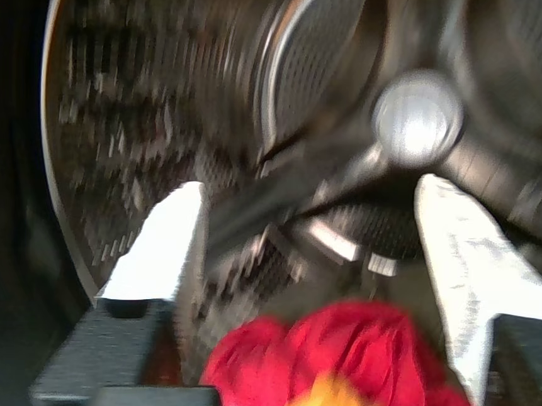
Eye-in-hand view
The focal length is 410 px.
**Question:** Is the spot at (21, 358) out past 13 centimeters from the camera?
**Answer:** Yes

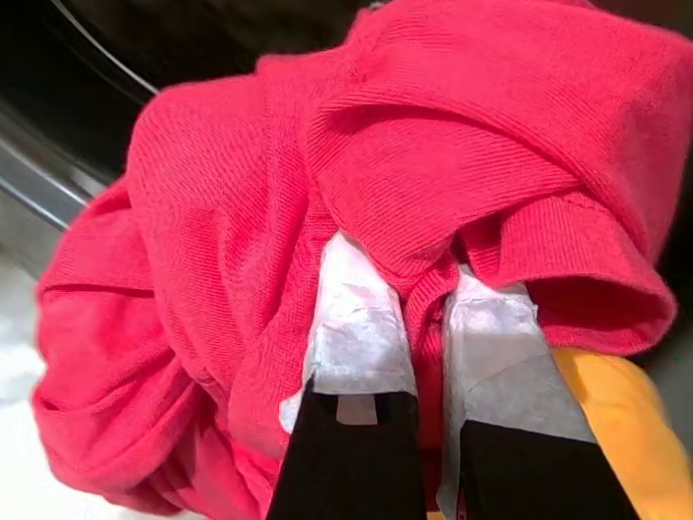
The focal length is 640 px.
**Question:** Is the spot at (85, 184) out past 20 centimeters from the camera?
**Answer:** Yes

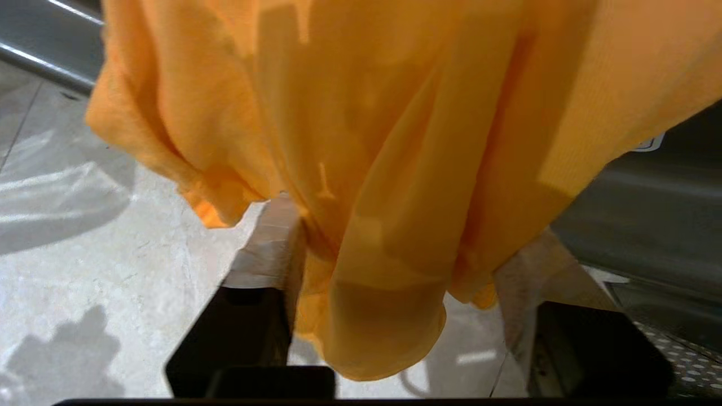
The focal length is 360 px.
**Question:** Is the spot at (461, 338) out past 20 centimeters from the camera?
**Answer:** Yes

